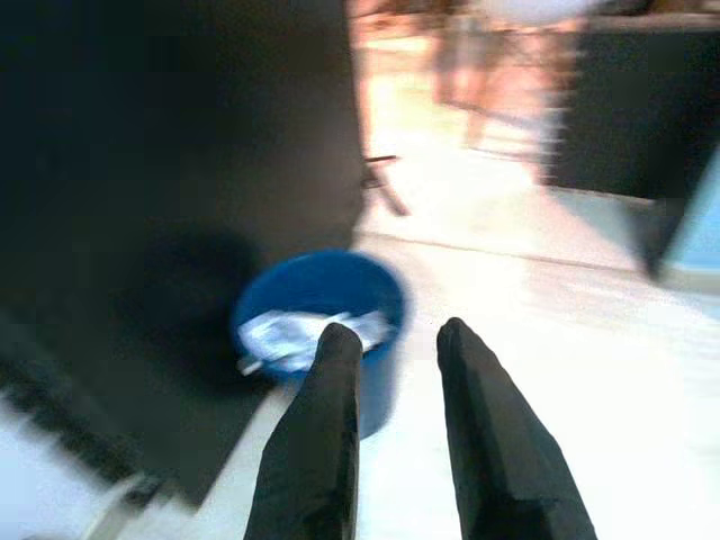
[INFO] the surface at (372,434) distance from viewpoint (cm): 86.0
[INFO] the surface at (75,518) depth value (cm): 69.9
[INFO] lens-to-surface at (453,383) distance (cm): 8.4
[INFO] distance from camera to the surface at (335,358) (cm): 8.7
[INFO] deeper object, the surface at (533,446) vs the surface at (302,332): surface at (302,332)
